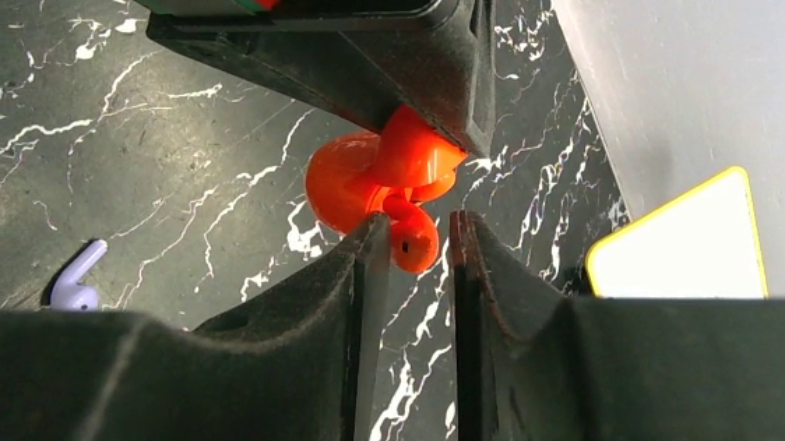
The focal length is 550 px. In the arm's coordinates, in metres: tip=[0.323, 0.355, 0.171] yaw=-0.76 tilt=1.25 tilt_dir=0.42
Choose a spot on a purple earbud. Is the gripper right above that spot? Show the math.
Purple earbud: pixel (70, 295)
Going straight down, the gripper lands at: (418, 219)
Gap right in the picture ≈ -0.037 m
Gap up in the picture ≈ -0.023 m
Picture right, in the arm's axes = (cos(yaw), sin(yaw)) = (cos(-0.76), sin(-0.76)) = (0.725, -0.689)
Picture up, in the arm's axes = (-sin(yaw), cos(yaw)) = (0.689, 0.725)
Move = gap right · picture right + gap up · picture up = -0.037 · (0.725, -0.689) + (-0.023) · (0.689, 0.725) = (-0.043, 0.009) m
Target = tip + move = (0.323, 0.355) + (-0.043, 0.009) = (0.280, 0.364) m
Length of the move = √((-0.043)² + 0.009²) = 0.044 m
Lined up (within 0.02 m)? 0.044 ≥ 0.02, so no
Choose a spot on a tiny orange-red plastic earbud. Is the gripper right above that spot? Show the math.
Tiny orange-red plastic earbud: pixel (365, 173)
Going straight down, the gripper lands at: (418, 219)
Gap right in the picture ≈ -0.010 m
Gap up in the picture ≈ 0.013 m
Picture right, in the arm's axes = (cos(yaw), sin(yaw)) = (cos(-0.76), sin(-0.76)) = (0.725, -0.689)
Picture up, in the arm's axes = (-sin(yaw), cos(yaw)) = (0.689, 0.725)
Move = gap right · picture right + gap up · picture up = -0.010 · (0.725, -0.689) + 0.013 · (0.689, 0.725) = (0.002, 0.016) m
Target = tip + move = (0.323, 0.355) + (0.002, 0.016) = (0.325, 0.371) m
Length of the move = √(0.002² + 0.016²) = 0.016 m
Lined up (within 0.02 m)? 0.016 < 0.02, so yes
